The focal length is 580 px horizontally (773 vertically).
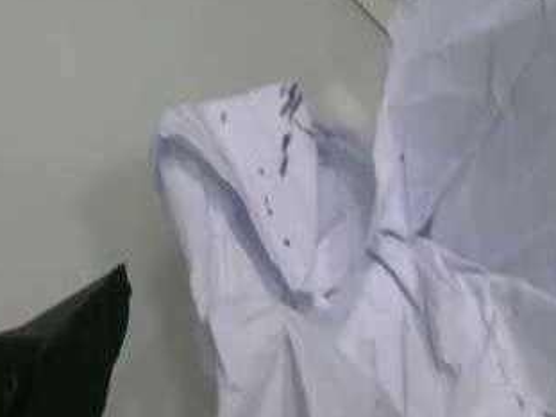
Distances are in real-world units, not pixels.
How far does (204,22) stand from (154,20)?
2.6 centimetres

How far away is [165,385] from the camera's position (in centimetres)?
14.4

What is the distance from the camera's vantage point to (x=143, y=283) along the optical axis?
16.0 centimetres

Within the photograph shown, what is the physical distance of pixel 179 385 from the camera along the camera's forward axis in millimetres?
145

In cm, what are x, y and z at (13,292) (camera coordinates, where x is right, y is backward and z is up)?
(-6.3, -14.1, -1.5)

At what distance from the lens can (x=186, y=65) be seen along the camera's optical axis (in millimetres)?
234

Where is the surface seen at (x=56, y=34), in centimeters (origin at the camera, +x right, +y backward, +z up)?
(-7.4, -20.6, 4.3)

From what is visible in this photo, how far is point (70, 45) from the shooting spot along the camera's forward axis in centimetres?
20.6

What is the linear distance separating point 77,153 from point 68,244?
0.029m

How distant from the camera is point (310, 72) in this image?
0.282m

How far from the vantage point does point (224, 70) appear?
0.802 ft

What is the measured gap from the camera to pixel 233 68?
0.817 feet

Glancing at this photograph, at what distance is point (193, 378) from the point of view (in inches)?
5.84

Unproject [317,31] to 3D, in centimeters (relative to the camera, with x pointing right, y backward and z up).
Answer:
(2.2, -31.5, 7.0)

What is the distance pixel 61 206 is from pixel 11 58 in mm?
49
